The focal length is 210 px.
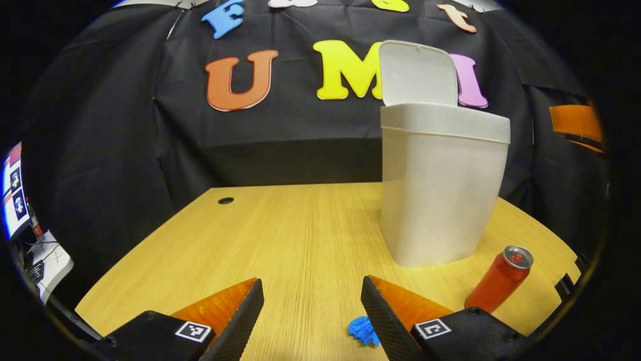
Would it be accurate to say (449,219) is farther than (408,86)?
No

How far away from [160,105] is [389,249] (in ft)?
3.311

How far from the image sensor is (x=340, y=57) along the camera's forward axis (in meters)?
0.634

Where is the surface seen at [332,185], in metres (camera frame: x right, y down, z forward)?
(0.042, 0.018, 0.680)

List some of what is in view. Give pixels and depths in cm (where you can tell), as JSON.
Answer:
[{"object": "blue crumpled paper", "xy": [364, 330], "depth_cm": 15.6}, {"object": "light wooden desktop", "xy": [304, 231], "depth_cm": 39.2}, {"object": "white plastic garbage bin", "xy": [439, 194], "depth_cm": 22.5}, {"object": "red pop can", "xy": [500, 279]}]

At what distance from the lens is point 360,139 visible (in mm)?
703

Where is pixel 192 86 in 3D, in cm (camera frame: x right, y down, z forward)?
(-51.9, -45.9, 63.7)

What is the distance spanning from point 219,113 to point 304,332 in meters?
0.795

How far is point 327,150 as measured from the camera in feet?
2.334

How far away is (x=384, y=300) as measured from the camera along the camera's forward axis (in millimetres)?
96

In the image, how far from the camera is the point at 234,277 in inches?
10.05

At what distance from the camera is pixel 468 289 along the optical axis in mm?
195

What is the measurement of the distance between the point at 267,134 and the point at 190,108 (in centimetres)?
37.2

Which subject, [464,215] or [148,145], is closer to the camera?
[464,215]

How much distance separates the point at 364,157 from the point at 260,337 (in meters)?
0.674

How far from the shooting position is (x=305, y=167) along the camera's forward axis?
72.4cm

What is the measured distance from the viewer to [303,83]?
2.185ft

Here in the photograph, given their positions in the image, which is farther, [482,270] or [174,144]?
[174,144]
